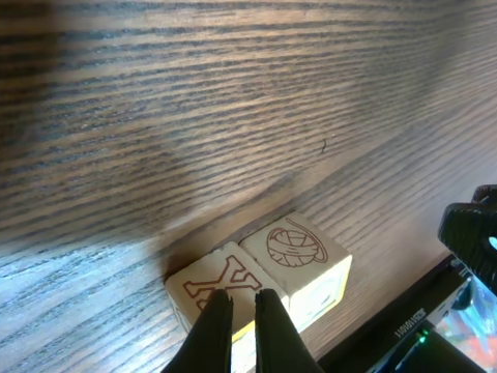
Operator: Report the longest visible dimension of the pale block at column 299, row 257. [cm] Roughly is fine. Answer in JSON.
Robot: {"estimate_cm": 4}
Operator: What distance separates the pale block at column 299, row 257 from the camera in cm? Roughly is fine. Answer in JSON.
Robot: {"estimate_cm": 12}
